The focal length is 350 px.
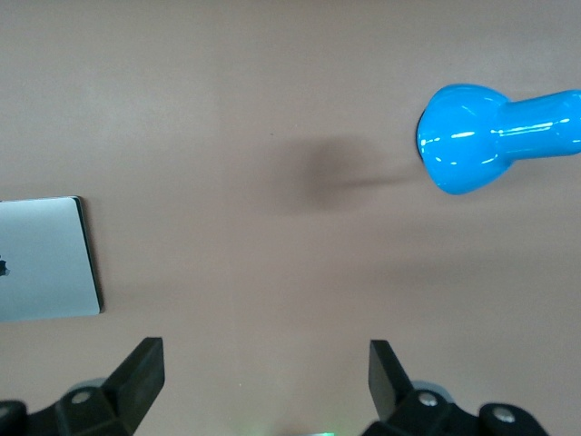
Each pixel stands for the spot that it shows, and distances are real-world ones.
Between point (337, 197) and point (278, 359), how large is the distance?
322 mm

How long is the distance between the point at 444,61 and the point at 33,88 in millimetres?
662

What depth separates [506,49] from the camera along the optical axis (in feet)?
1.863

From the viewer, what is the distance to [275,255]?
24.39 inches

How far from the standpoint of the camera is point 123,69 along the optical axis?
553mm

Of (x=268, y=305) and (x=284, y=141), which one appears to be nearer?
(x=284, y=141)

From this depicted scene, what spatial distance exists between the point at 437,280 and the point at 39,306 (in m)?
0.713

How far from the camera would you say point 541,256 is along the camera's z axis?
25.11 inches

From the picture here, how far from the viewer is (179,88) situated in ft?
1.842

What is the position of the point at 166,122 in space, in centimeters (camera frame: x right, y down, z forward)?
(-20.6, -15.8, 57.1)

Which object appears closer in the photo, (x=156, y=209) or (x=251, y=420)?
(x=156, y=209)

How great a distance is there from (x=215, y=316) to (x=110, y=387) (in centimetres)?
54.3

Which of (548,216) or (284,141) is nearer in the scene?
(284,141)

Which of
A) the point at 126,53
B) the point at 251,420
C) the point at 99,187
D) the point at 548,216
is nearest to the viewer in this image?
the point at 126,53

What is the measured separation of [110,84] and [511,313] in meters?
0.814

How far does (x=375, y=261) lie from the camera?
0.628 m

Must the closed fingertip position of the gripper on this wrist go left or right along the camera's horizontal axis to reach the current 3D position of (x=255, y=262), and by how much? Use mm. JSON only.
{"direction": "left", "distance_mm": 55}

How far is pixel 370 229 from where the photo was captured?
617 millimetres

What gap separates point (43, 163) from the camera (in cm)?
57.6

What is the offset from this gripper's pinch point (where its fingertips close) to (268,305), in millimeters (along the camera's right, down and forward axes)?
(-34, 96, 473)

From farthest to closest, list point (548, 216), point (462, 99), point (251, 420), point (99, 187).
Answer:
point (251, 420), point (548, 216), point (99, 187), point (462, 99)

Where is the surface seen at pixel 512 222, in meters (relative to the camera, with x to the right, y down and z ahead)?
(0.393, 0.006, 0.624)

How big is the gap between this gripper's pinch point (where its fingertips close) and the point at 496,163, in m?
0.288

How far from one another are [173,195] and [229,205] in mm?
95

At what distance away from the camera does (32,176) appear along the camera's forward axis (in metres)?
0.579

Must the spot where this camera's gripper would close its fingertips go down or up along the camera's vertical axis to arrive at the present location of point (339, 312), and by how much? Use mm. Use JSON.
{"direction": "down", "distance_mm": 112}

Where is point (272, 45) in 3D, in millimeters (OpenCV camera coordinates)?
(-32, -275, 554)
